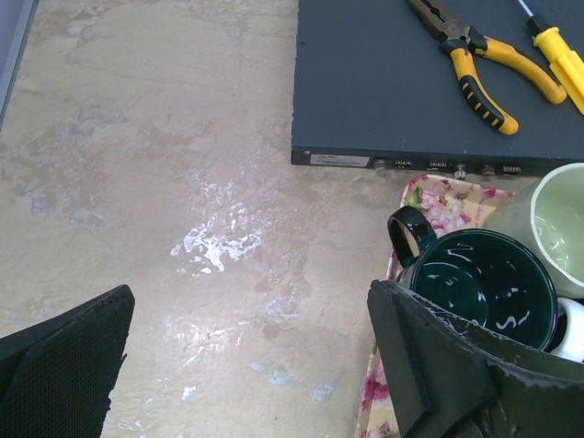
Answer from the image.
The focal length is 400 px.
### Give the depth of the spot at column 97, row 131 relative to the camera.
37 cm

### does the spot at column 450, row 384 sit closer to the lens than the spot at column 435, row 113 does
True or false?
true

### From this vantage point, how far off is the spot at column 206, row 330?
32 cm

